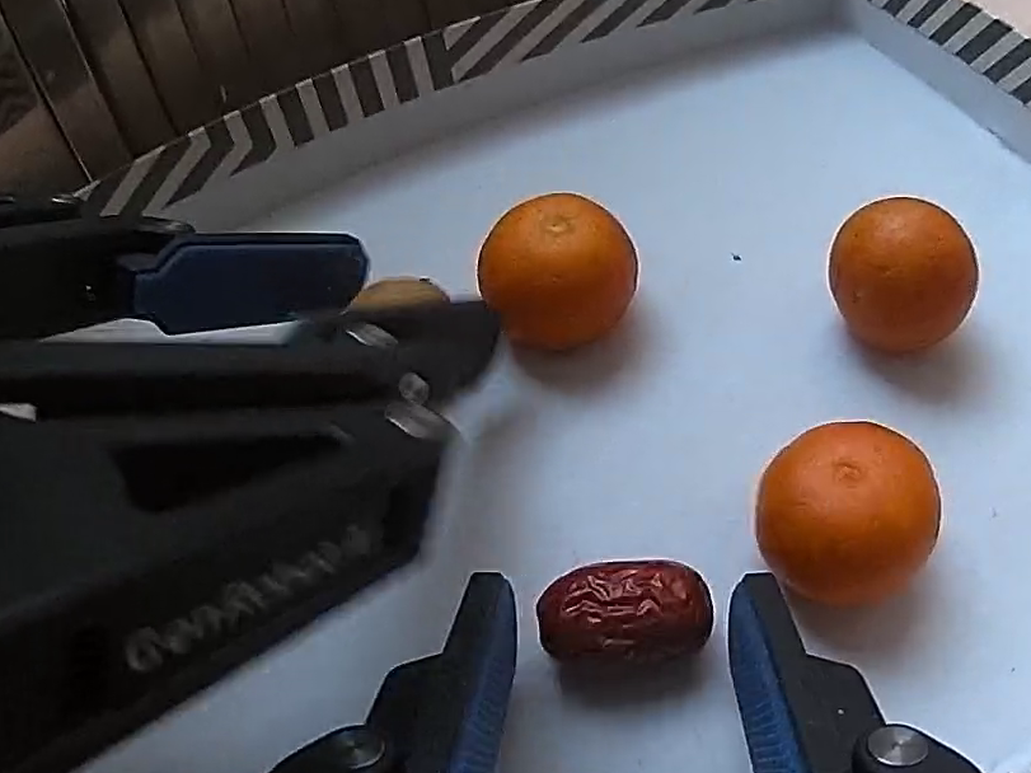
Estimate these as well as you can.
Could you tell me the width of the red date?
0.016 m.
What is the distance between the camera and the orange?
0.119 m.
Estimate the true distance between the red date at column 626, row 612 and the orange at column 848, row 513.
0.038 m.
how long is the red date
0.028 m.
